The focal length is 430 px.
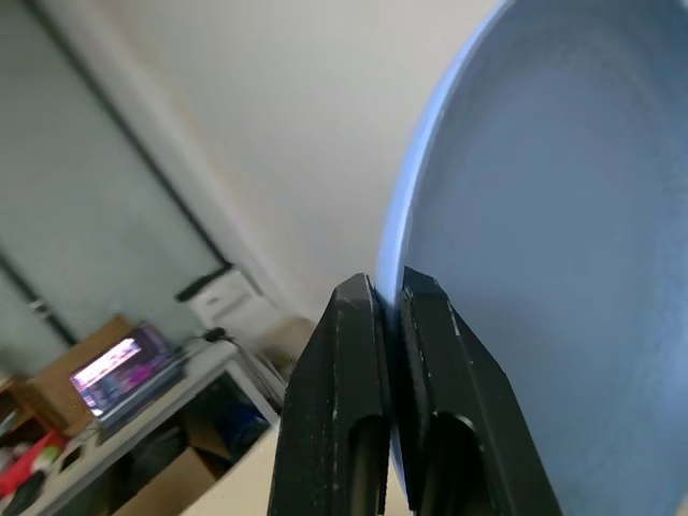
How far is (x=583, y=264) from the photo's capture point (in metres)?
0.14

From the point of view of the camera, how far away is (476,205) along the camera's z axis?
114 mm

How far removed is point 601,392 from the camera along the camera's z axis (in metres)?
0.15

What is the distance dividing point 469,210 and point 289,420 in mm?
75

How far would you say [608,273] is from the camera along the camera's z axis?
0.497 ft

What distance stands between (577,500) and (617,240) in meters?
0.09

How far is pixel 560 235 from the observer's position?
0.438ft

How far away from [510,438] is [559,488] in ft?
0.32

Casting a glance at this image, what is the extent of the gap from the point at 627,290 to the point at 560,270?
4.6cm

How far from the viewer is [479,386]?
65 millimetres

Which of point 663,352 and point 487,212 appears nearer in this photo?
point 487,212

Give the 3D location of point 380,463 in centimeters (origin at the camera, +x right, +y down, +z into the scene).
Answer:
(0.6, 3.0, 6.1)

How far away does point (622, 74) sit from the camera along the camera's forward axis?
14.0 centimetres

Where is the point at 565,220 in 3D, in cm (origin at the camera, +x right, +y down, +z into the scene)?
(7.3, -1.2, 13.5)

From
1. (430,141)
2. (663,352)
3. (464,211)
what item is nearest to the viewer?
(430,141)

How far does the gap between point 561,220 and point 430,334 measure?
3.46 inches

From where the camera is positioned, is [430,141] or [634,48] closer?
[430,141]

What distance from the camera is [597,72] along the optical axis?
0.13m

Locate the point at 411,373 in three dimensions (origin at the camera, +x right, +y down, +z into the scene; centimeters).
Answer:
(1.2, 1.9, 7.1)

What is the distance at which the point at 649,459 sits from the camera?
0.15m

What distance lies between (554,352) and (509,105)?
8.0 centimetres

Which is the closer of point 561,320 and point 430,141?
point 430,141

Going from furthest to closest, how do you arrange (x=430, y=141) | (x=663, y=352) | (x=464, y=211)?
(x=663, y=352) → (x=464, y=211) → (x=430, y=141)
